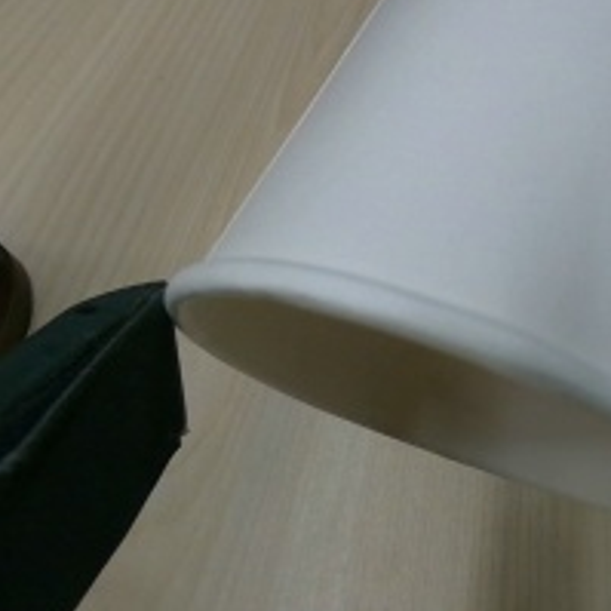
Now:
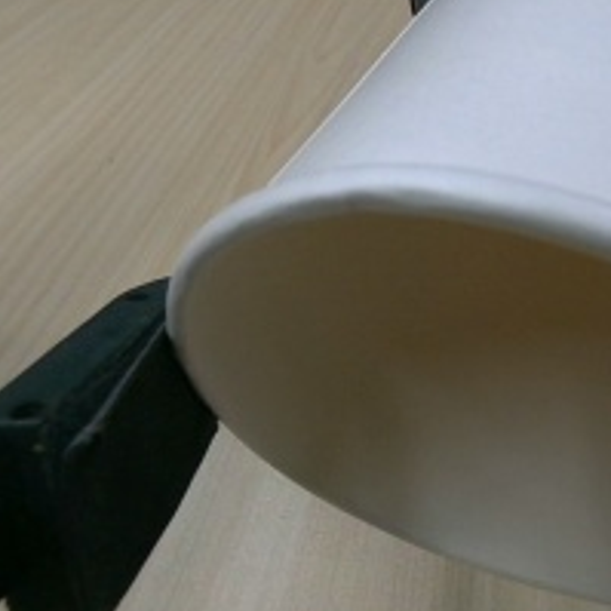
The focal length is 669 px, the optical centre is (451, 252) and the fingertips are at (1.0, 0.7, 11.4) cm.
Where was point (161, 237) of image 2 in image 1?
[217, 154]
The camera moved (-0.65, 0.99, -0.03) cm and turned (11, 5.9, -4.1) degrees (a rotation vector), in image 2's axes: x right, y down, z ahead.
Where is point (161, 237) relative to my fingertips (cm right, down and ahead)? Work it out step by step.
Match in image 1: (217, 154)
Lens distortion: small
With the camera's turn undone = (217, 154) rotated by (-11, -5.9, 4.1) degrees = (143, 262)
Shift in y = 262 - 237 = 25 px
Pixels from centre = 262 - 252 = 10 px
Depth = (focal length × move down - pixels from centre × move ahead) / shift = (669 × 0.99 - 10 × (-0.03)) / 25 = (662.31 - (-0.3)) / 25 = 662.61 / 25 = 26.5 cm
Right of the camera = (x - centre x) × depth / focal length = (161 - 451) × 26.5 / 669 = -11.5 cm
Down from the camera = (y - centre y) × depth / focal length = (237 - 252) × 26.5 / 669 = -0.6 cm
From the fingertips = (right, down, depth) - fingertips = (-11.5, -0.6, 26.5) - (1.0, 0.7, 11.4) = (-12.5, -1.3, 15.1) cm
Between the fingers? no
